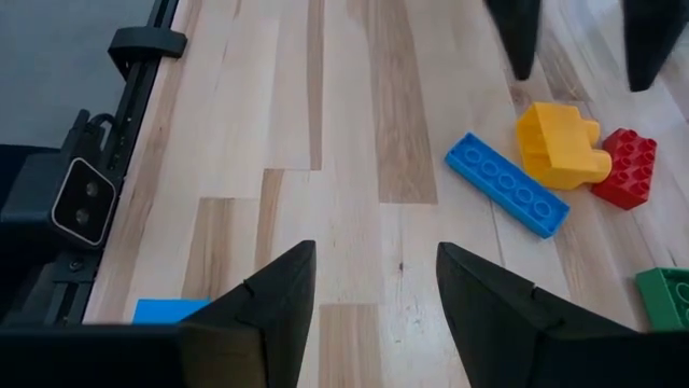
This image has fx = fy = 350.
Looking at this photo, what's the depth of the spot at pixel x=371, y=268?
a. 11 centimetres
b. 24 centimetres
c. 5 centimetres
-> b. 24 centimetres
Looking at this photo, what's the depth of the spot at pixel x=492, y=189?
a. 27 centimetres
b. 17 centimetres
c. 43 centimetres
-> a. 27 centimetres
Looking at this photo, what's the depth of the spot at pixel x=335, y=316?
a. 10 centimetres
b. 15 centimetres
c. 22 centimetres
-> c. 22 centimetres
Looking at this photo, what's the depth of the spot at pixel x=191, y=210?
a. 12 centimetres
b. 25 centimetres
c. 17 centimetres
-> b. 25 centimetres
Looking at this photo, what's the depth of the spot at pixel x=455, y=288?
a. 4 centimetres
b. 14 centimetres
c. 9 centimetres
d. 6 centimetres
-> c. 9 centimetres
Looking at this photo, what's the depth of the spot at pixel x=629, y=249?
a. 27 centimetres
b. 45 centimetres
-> a. 27 centimetres
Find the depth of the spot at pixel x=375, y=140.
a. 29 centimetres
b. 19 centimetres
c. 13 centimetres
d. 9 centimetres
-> a. 29 centimetres
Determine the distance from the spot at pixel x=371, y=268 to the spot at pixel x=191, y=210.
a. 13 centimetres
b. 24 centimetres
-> a. 13 centimetres
